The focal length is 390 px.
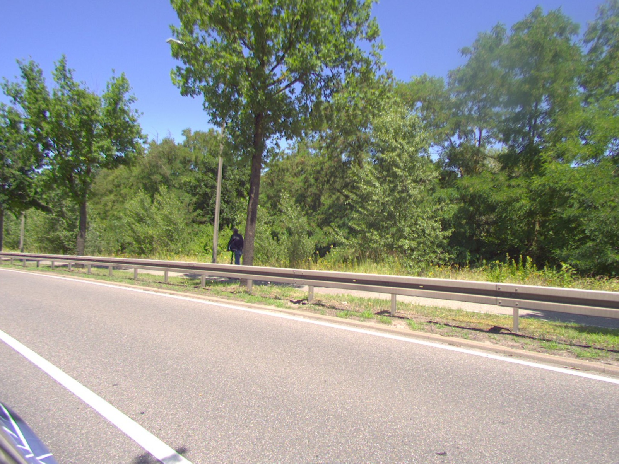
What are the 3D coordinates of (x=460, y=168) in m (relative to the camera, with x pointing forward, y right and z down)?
(20.29, 8.01, -3.29)

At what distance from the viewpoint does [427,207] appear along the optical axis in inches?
658

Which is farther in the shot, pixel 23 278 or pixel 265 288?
pixel 23 278

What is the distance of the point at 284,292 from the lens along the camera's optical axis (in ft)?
32.1

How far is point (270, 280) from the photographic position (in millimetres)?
8444

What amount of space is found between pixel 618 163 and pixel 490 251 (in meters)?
6.88

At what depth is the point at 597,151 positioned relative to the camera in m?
13.1

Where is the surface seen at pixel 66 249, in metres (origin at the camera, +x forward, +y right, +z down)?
(31.98, -19.78, 1.40)

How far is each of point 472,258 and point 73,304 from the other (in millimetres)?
16085

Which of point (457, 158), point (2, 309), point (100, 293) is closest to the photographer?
point (2, 309)

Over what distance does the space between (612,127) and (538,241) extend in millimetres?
7011

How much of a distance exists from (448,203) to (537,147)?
15.4 ft

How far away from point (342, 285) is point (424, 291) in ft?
5.30

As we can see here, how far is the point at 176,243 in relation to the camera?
2576 centimetres

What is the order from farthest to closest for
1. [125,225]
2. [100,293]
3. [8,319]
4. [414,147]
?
[125,225], [414,147], [100,293], [8,319]

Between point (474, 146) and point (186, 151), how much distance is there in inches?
1062

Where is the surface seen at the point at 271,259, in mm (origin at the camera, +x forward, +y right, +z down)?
(20309, -1986, 1405)

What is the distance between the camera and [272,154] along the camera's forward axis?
13712 millimetres

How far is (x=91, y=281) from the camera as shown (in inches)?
524

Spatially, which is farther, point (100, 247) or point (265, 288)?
point (100, 247)

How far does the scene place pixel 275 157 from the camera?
1381 centimetres

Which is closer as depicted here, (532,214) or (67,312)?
(67,312)

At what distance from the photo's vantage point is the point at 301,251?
58.1 feet
